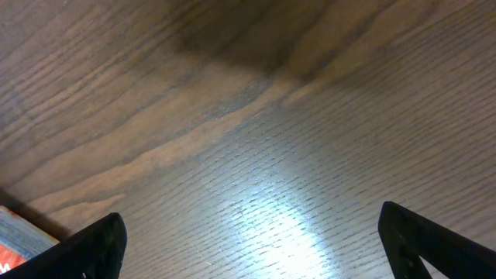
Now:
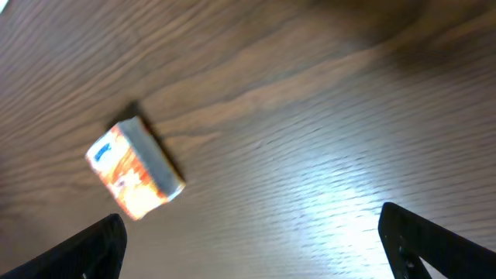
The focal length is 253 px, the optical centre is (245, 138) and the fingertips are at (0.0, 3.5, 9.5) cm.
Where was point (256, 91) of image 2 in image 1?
[152, 152]
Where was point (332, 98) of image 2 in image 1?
[220, 151]
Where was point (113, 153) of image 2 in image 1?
out of view
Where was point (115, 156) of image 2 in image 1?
out of view
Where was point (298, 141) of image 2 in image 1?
[197, 193]
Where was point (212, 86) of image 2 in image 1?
[109, 151]
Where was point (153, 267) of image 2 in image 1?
out of view
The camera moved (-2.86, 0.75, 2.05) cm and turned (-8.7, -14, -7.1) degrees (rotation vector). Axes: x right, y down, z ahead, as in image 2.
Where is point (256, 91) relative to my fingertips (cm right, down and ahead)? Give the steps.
Same point in image 1: (152, 152)
Lens distortion: small
With the camera's turn undone = (152, 152) rotated by (8.7, 14, 7.1) degrees = (219, 106)
Disparity in x = 219 - 256 = -37 px
Pixels from centre = 219 - 245 = -26 px
Depth = (focal length * move right - pixels from centre * move ahead) / disparity = (253 * (-2.86) - (-26) * 2.05) / (-37) = (-723.58 - (-53.3)) / (-37) = -670.28 / (-37) = 18.1 cm
Right of the camera = (x - centre x) * depth / focal length = (256 - 245) * 18.1 / 253 = 0.8 cm
Down from the camera = (y - centre y) * depth / focal length = (91 - 138) * 18.1 / 253 = -3.4 cm
From the fingertips = (right, down, depth) - fingertips = (0.8, -3.4, 18.1) - (0.0, 3.5, 9.5) = (0.8, -6.9, 8.6) cm
Between the fingers? no
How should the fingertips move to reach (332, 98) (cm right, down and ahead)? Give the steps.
Same point in image 1: (220, 151)
Lens distortion: small
With the camera's turn undone = (220, 151) rotated by (8.7, 14, 7.1) degrees = (283, 113)
Disparity in x = 283 - 332 = -49 px
Pixels from centre = 283 - 245 = 38 px
Depth = (focal length * move right - pixels from centre * move ahead) / disparity = (253 * (-2.86) - 38 * 2.05) / (-49) = (-723.58 - 77.9) / (-49) = -801.48 / (-49) = 16.4 cm
Right of the camera = (x - centre x) * depth / focal length = (332 - 245) * 16.4 / 253 = 5.6 cm
Down from the camera = (y - centre y) * depth / focal length = (98 - 138) * 16.4 / 253 = -2.6 cm
From the fingertips = (right, down, depth) - fingertips = (5.6, -2.6, 16.4) - (0.0, 3.5, 9.5) = (5.6, -6.1, 6.9) cm
Between the fingers? no
